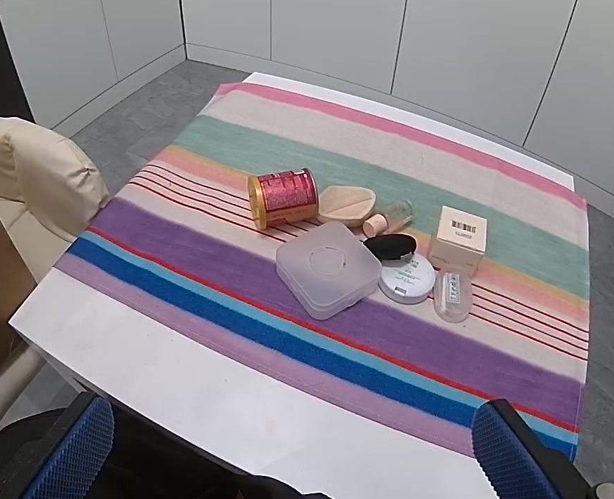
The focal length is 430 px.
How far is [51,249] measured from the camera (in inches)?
19.16

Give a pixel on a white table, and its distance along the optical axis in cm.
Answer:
(175, 401), 33.4 cm

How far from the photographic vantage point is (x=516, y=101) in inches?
45.48

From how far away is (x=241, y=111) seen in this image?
60.5cm

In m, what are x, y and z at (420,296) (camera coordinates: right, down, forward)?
(0.109, 0.044, 0.402)

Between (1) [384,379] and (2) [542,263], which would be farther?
(2) [542,263]

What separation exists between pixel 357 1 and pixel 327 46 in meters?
0.21

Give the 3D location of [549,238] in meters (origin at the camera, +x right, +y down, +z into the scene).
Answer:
(0.303, -0.017, 0.480)

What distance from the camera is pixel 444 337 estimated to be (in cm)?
38.7

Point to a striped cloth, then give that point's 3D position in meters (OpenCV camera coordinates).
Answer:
[216, 282], at (-0.087, 0.031, 0.413)

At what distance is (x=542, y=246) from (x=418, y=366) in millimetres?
240

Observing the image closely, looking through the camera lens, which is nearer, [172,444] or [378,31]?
[172,444]

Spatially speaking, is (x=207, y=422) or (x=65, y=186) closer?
(x=207, y=422)

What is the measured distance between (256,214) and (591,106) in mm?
1135

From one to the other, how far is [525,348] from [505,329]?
0.095 ft

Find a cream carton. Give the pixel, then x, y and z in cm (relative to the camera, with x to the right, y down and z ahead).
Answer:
[460,240], at (15.0, -1.0, 40.6)

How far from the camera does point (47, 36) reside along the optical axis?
3.397 ft

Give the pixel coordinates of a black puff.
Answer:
(390, 247)

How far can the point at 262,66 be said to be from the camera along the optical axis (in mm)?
1543

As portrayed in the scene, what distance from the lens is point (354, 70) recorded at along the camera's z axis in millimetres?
1380

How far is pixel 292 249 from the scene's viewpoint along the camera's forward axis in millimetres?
411

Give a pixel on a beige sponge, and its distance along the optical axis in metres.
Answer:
(344, 202), 0.462 metres

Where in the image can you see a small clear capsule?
(454, 295)
